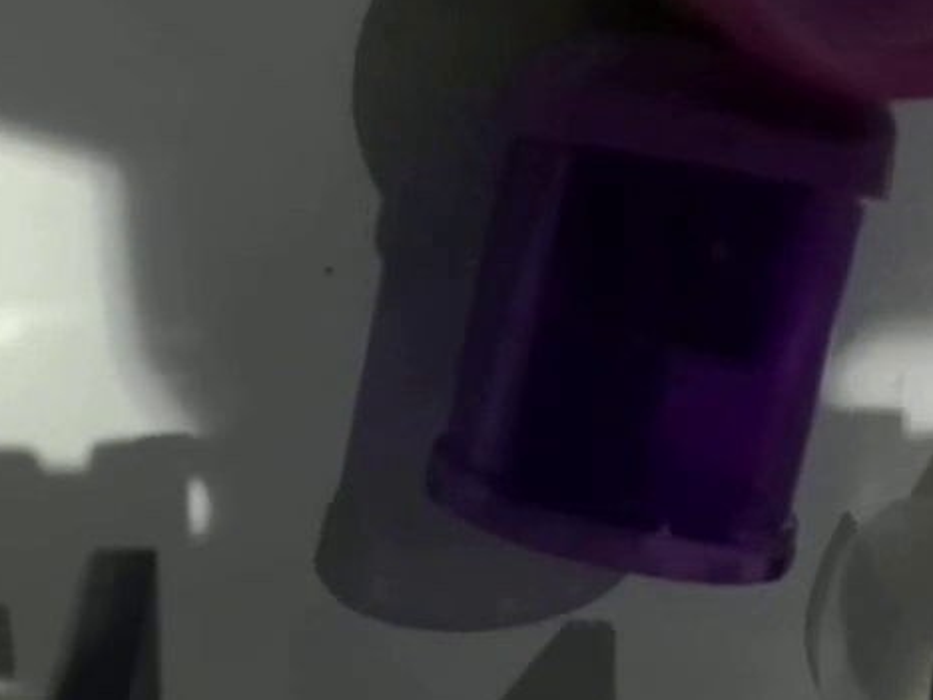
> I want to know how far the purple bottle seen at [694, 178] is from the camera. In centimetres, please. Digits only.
16.1
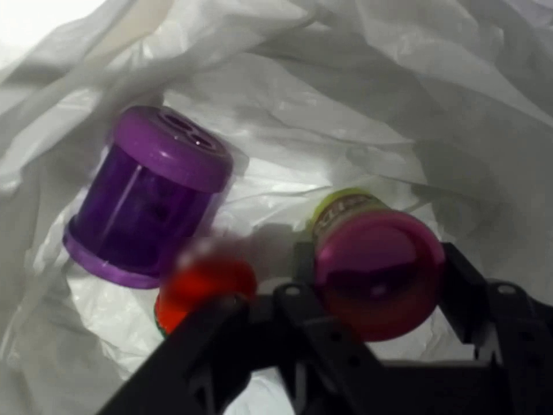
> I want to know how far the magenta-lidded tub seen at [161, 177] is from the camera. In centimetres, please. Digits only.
14.9
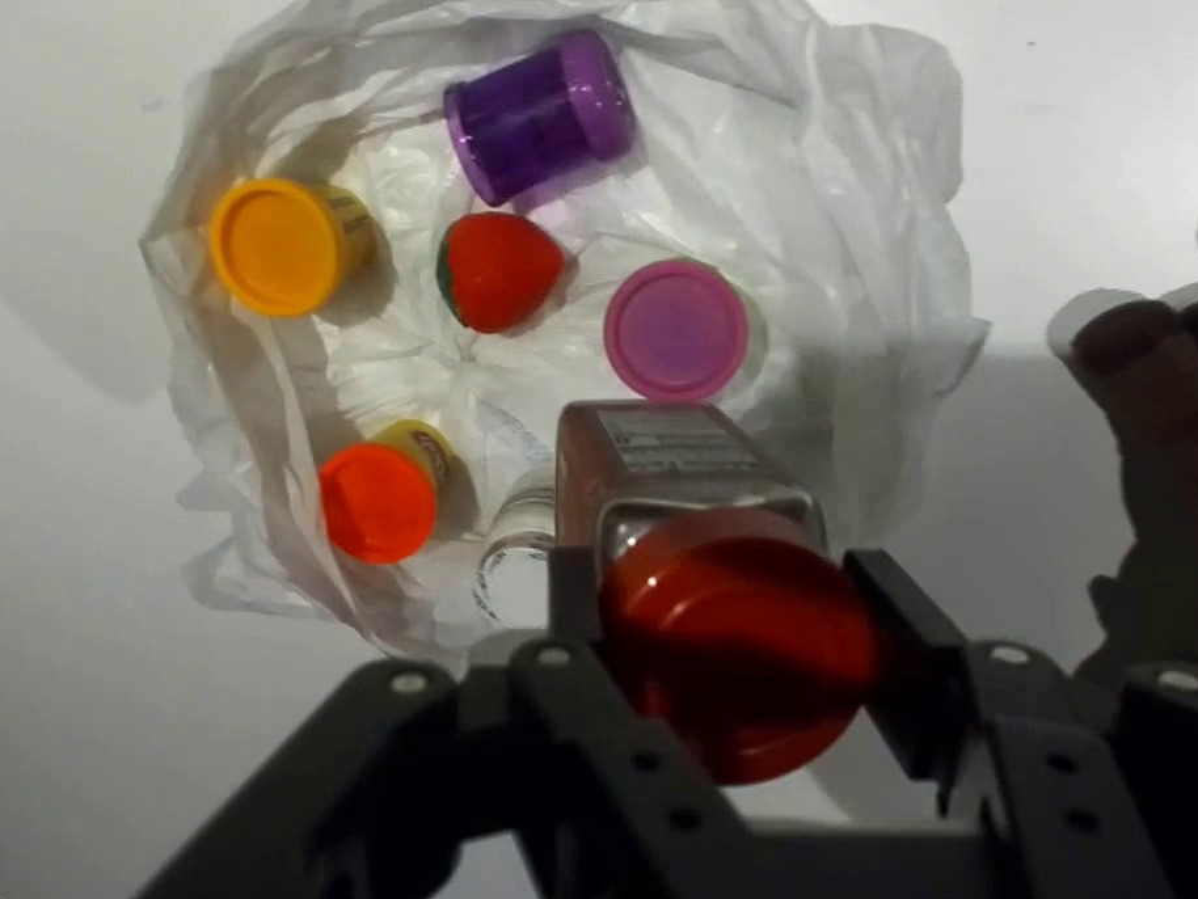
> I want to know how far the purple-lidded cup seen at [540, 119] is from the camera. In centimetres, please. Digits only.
33.6
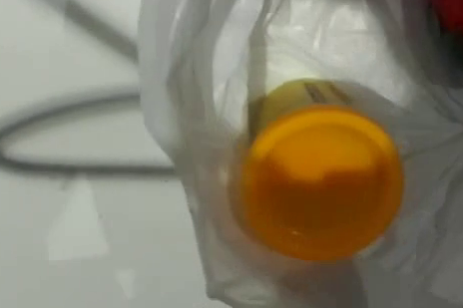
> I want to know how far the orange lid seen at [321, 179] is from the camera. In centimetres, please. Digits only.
22.7
